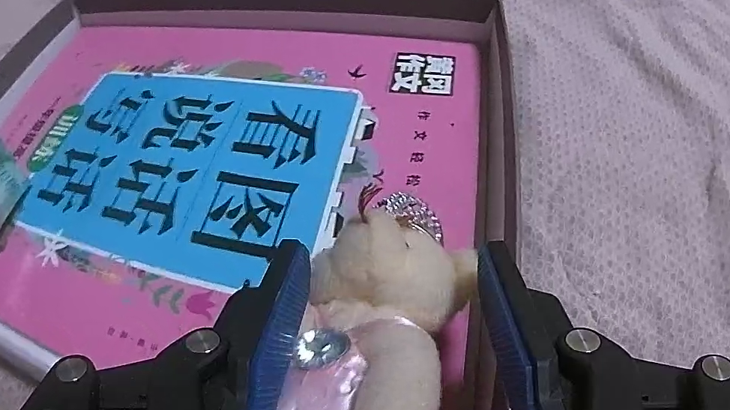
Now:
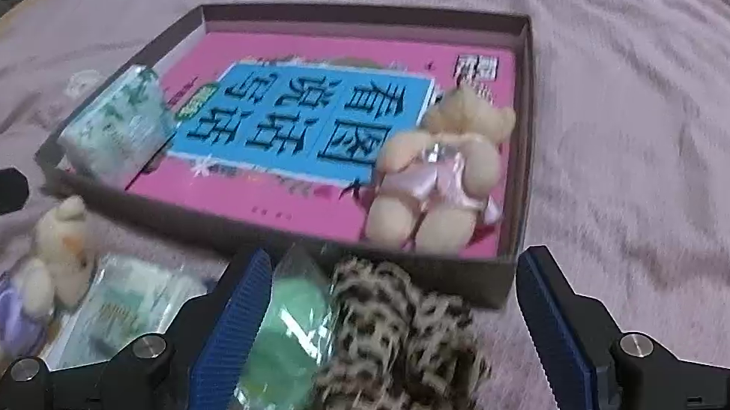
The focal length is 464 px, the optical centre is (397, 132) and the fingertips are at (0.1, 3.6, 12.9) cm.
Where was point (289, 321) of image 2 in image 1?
out of view
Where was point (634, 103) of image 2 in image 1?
[646, 127]
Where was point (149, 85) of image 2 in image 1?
out of view
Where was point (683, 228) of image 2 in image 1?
[716, 332]
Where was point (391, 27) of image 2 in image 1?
[307, 14]
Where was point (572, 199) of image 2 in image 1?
[569, 301]
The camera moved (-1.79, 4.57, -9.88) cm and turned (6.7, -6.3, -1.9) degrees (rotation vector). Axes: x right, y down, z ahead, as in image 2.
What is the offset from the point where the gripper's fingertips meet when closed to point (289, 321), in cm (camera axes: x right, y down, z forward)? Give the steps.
Same point in image 1: out of view, so can't triangulate
Estimated depth ≈ 14.9 cm
Right of the camera ≈ -3.8 cm
Down from the camera ≈ 6.6 cm
From the fingertips = (right, down, depth) − fingertips = (-3.8, 6.6, 14.9) − (0.1, 3.6, 12.9) = (-3.9, 3.0, 2.0) cm
Between the fingers? no
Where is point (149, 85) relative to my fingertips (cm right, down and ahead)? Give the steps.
Same point in image 1: out of view, so can't triangulate
Estimated depth ≈ 26.2 cm
Right of the camera ≈ -15.7 cm
Down from the camera ≈ -2.9 cm
From the fingertips = (right, down, depth) − fingertips = (-15.7, -2.9, 26.2) − (0.1, 3.6, 12.9) = (-15.8, -6.5, 13.3) cm
Between the fingers? no
